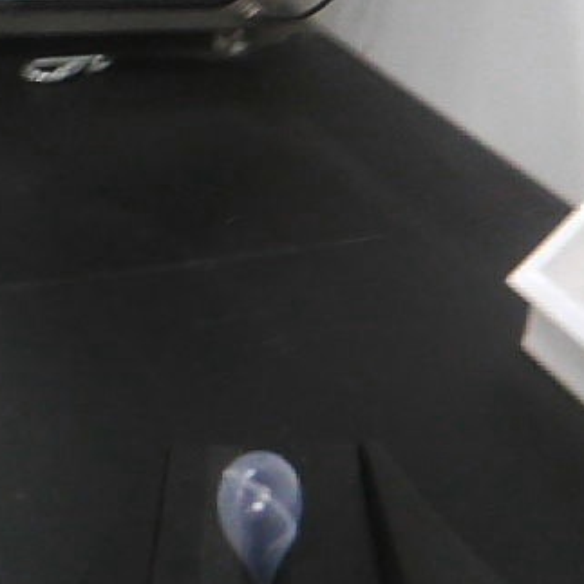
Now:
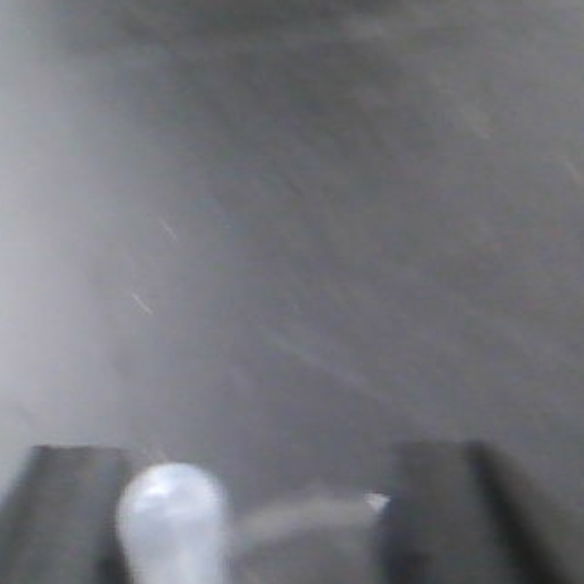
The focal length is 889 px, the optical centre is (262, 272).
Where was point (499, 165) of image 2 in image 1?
[300, 377]
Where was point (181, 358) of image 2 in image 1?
[52, 537]
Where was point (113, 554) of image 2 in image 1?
on the gripper
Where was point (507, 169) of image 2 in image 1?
[305, 380]
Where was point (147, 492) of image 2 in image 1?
moved
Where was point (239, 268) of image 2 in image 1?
[98, 462]
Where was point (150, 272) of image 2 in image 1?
[26, 467]
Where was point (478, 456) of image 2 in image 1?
on the gripper
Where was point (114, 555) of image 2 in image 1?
on the gripper
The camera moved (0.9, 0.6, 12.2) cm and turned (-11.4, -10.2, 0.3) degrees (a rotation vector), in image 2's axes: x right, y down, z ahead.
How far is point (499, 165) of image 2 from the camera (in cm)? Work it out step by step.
Match in image 1: (300, 377)
Lens distortion: small
Corrected for the turn = (300, 377) rotated by (11.4, 10.2, -0.3) degrees = (462, 199)
Shift in x = 462 - 499 = -37 px
Pixels from centre = 462 - 262 = 200 px
Depth = (focal length * move right - pixels from centre * move ahead) / shift = (889 * 0.9 - 200 * 12.2) / (-37) = (800.1 - 2440) / (-37) = -1639.9 / (-37) = 44.3 cm
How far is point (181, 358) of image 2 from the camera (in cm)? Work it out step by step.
Match in image 1: (52, 537)
Lens distortion: small
Corrected for the turn = (52, 537) rotated by (11.4, 10.2, -0.3) degrees = (220, 349)
Shift in x = 220 - 181 = 39 px
Pixels from centre = 220 - 262 = -42 px
Depth = (focal length * move right - pixels from centre * move ahead) / shift = (889 * 0.9 - (-42) * 12.2) / 39 = (800.1 - (-512.4)) / 39 = 1312.5 / 39 = 33.7 cm
